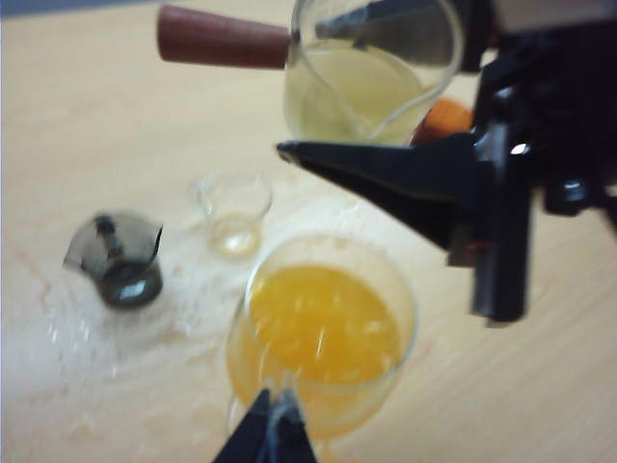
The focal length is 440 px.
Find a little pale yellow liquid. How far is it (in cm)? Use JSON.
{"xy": [343, 89], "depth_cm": 15.8}
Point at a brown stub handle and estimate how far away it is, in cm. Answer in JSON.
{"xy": [200, 38], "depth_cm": 15.4}
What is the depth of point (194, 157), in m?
0.458
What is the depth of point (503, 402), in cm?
35.8
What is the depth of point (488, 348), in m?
0.384
